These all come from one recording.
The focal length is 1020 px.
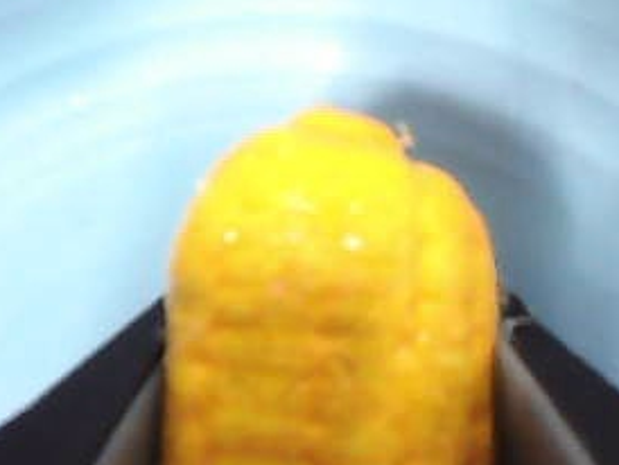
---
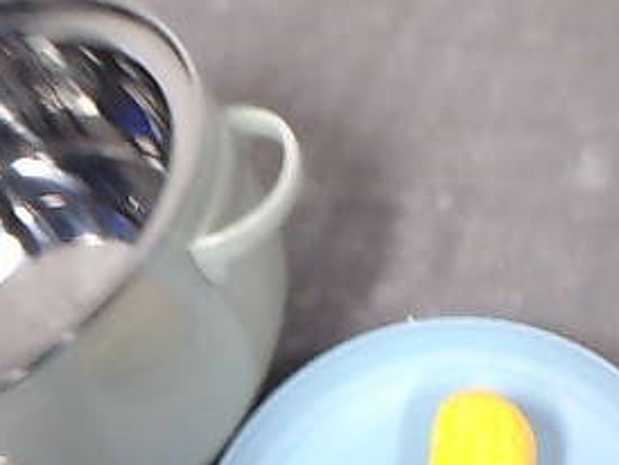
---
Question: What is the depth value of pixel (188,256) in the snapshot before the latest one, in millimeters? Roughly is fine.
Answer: Approx. 110 millimetres

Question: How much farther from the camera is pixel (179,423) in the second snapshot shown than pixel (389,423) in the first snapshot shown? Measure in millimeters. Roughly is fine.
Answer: 299 millimetres

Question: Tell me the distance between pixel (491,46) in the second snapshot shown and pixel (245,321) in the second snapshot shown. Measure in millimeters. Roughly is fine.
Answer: Approx. 255 millimetres

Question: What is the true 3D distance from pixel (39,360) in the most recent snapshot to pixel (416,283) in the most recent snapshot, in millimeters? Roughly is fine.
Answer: Approx. 203 millimetres

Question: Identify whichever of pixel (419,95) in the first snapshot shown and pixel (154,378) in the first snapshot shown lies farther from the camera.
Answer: Pixel (419,95) in the first snapshot shown

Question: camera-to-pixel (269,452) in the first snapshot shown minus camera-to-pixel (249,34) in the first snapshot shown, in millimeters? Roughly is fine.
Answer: Approx. -38 millimetres

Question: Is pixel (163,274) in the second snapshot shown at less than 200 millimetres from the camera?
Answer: No

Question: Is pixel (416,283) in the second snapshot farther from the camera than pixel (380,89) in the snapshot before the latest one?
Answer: Yes

